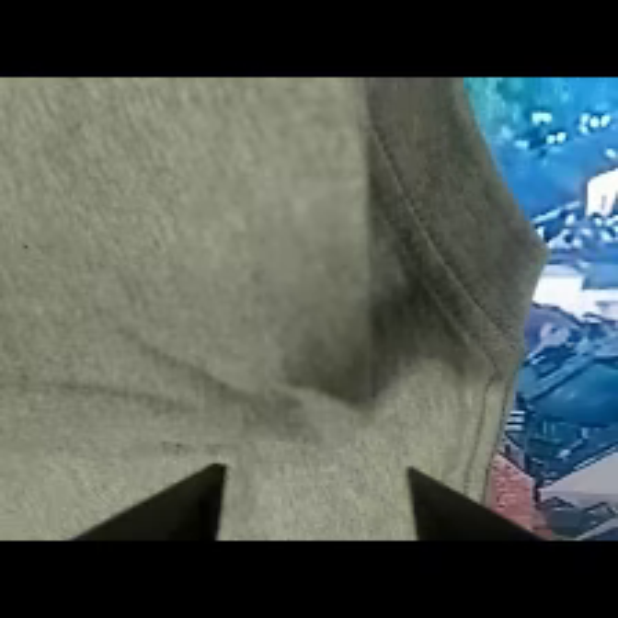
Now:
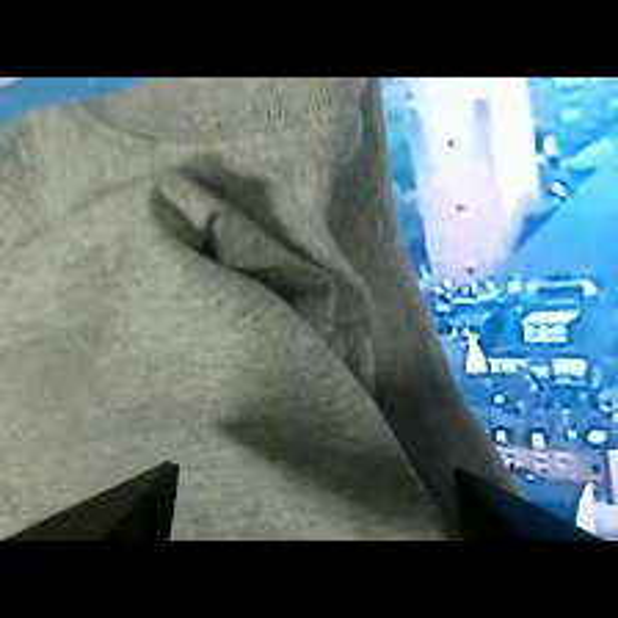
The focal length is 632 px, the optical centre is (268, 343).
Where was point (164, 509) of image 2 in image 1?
on the gripper
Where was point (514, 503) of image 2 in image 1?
on the gripper
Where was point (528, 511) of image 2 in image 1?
on the gripper
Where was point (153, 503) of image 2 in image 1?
on the gripper
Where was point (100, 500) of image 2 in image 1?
on the gripper
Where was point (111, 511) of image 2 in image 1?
on the gripper
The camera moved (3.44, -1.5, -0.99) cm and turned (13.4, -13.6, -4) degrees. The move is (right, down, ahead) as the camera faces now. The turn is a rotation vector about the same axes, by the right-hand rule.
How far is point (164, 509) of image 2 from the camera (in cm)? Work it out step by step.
In image 1: it moves with the camera, so can't triangulate
Depth ≈ 15.3 cm
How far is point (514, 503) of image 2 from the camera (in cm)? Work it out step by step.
In image 1: it moves with the camera, so can't triangulate
Depth ≈ 13.4 cm
